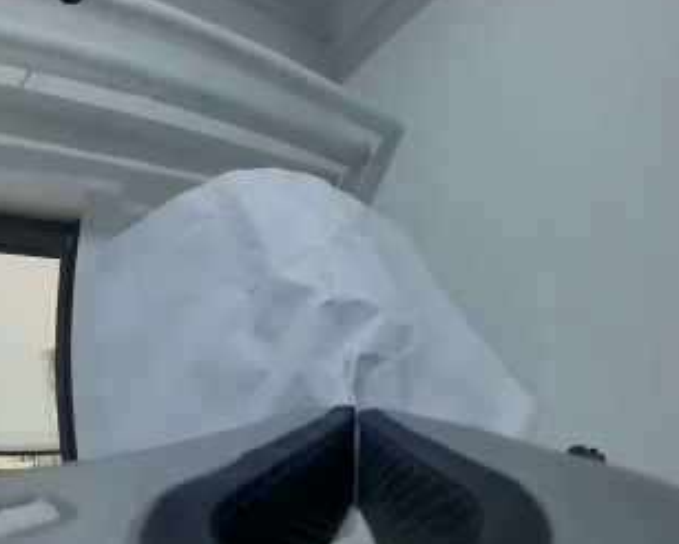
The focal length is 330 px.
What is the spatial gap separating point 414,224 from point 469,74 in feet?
1.859

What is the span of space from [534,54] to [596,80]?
220mm

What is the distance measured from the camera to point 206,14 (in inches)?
50.34

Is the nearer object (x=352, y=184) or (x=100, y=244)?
(x=100, y=244)

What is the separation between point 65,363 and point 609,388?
161.2 centimetres

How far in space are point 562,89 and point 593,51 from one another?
0.475 ft

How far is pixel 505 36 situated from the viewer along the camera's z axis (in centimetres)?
87.5

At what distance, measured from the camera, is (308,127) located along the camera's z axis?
1.144 meters

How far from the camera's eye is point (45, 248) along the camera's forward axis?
3.101ft

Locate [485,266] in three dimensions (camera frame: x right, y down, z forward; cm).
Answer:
(44.4, -1.3, 96.5)

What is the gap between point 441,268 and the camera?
1.085 m

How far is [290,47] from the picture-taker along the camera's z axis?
155.5 centimetres

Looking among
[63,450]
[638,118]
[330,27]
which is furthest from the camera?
[330,27]

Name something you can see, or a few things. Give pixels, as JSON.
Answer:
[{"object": "creased paper", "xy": [255, 308]}]

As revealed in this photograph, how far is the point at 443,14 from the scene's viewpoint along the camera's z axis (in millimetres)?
1055

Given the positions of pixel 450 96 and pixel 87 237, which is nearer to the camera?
pixel 87 237

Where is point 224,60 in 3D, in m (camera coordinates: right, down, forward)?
(-0.329, -0.590, 0.811)

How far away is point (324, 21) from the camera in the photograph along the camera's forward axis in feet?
5.525
